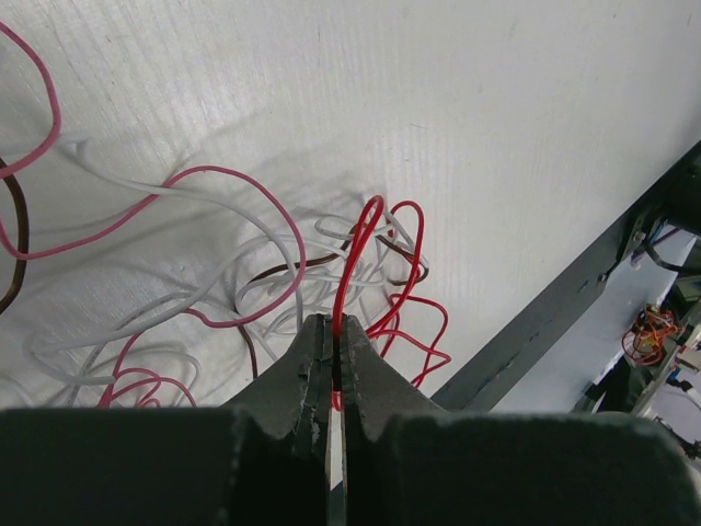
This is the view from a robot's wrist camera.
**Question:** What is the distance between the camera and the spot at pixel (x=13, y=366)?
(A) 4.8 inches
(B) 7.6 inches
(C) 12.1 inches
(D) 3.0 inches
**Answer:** A

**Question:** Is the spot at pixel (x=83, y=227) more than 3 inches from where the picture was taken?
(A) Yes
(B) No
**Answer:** A

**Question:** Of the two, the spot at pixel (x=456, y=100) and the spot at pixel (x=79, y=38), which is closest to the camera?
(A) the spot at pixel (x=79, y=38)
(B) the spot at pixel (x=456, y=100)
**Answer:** A

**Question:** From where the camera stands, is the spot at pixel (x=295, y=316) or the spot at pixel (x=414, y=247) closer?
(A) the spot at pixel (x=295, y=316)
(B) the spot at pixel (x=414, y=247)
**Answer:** A

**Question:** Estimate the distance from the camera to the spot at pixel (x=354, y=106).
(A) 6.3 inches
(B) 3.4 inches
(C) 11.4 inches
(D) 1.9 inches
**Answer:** A

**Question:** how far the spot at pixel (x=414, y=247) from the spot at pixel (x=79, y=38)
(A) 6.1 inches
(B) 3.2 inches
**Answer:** A

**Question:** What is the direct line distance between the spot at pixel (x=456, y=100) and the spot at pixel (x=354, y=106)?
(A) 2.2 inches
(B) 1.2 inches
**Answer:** A

